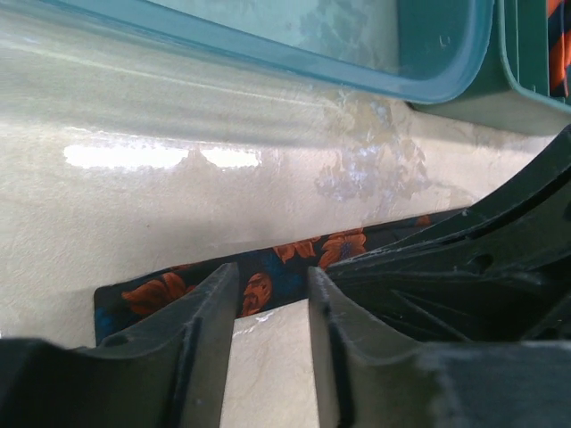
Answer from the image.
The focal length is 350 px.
### If I'm looking through this camera, how far away is the lid seen at (294, 27)?
Options: 9 in | 4 in
9 in

### Which is more close to camera, pixel (502, 60) or the tabletop seen at (178, 205)?
Options: the tabletop seen at (178, 205) | pixel (502, 60)
the tabletop seen at (178, 205)

### Out of pixel (478, 254) and pixel (432, 303), which one is the farther away?
Options: pixel (432, 303) | pixel (478, 254)
pixel (432, 303)

### Is the gap between the camera and pixel (470, 318) smaller than 10 in?
Options: No | Yes
Yes

### How much distance separates the camera from pixel (193, 147)?
Options: 12 in | 7 in
7 in

### Find the distance between pixel (183, 360) and the camera.
Options: 3 in | 1 in | 2 in
3 in

